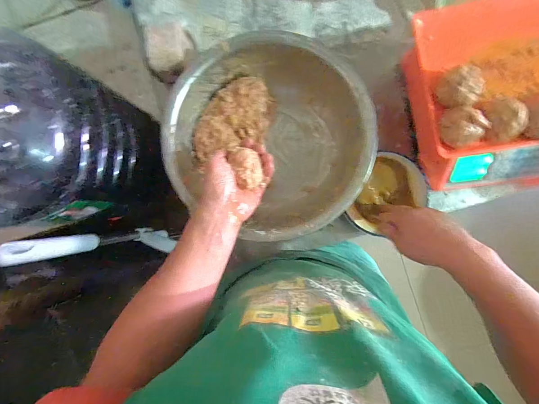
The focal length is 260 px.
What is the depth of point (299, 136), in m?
0.441
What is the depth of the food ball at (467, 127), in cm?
38.0
